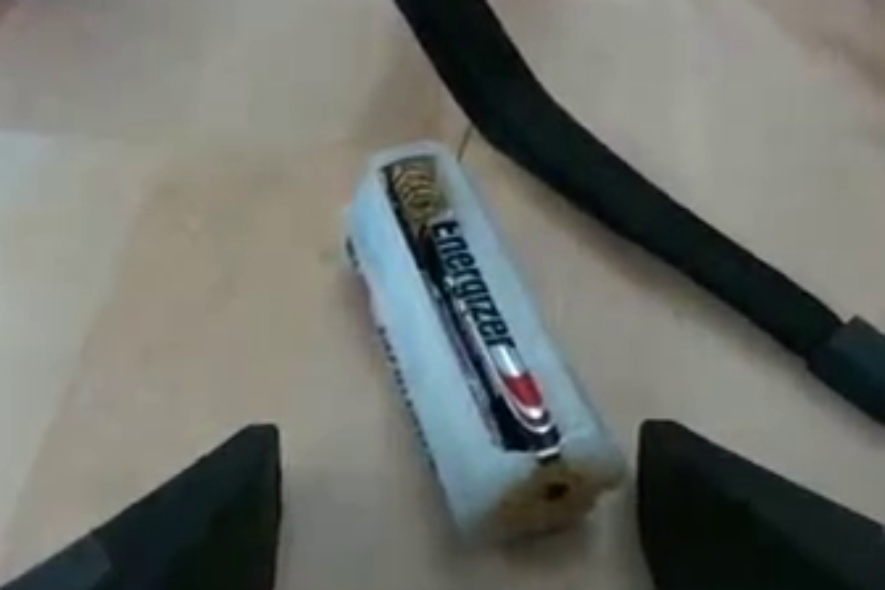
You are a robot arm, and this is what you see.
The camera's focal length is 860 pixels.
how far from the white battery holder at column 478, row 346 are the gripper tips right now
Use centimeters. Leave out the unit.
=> 1.5
